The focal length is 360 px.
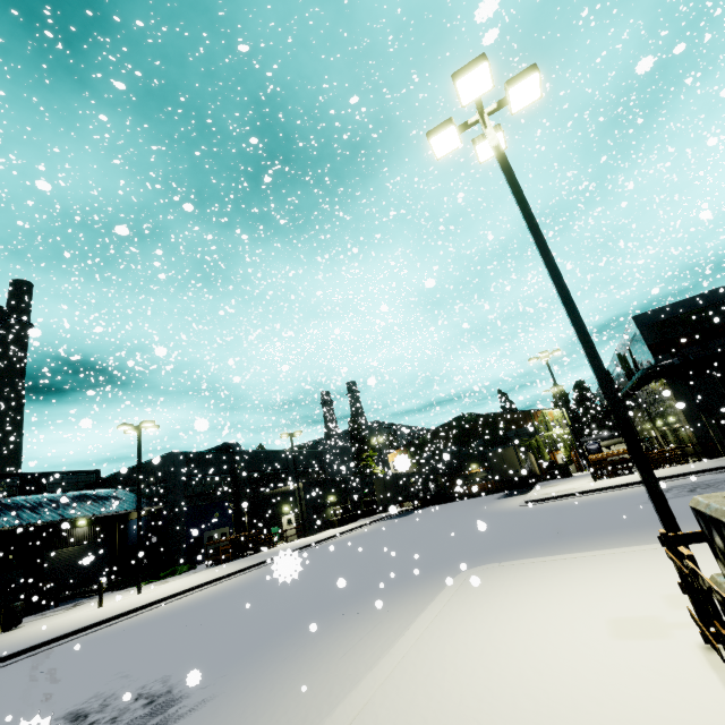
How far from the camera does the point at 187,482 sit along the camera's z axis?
113 feet

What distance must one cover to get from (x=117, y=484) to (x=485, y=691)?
42777mm

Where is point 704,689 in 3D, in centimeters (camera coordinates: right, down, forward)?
(348, 333, 369)

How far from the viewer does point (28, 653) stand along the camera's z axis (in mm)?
13086

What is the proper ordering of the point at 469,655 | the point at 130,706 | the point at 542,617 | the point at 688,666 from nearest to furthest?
the point at 688,666 < the point at 469,655 < the point at 542,617 < the point at 130,706

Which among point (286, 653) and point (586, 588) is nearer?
point (586, 588)

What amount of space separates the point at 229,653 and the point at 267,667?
2028 mm

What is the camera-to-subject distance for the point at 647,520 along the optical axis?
12.4 meters

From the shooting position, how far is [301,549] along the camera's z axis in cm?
2633

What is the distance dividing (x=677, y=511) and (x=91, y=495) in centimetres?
4129

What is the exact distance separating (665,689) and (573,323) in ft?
15.8

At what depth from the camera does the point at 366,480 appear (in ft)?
154

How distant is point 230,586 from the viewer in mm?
18156

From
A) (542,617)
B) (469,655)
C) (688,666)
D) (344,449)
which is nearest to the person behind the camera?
(688,666)

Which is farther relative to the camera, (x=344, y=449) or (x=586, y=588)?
(x=344, y=449)

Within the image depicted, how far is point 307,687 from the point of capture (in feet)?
20.3

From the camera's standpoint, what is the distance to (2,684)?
10258 mm

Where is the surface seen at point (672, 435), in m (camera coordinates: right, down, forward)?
(26.55, 6.26, 31.06)

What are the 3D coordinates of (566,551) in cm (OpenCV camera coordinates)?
(615, 567, 1091)

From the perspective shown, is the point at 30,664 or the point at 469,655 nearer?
the point at 469,655

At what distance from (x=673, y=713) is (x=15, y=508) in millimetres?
38163

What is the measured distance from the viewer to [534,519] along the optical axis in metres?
17.7

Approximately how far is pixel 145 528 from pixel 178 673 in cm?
3146
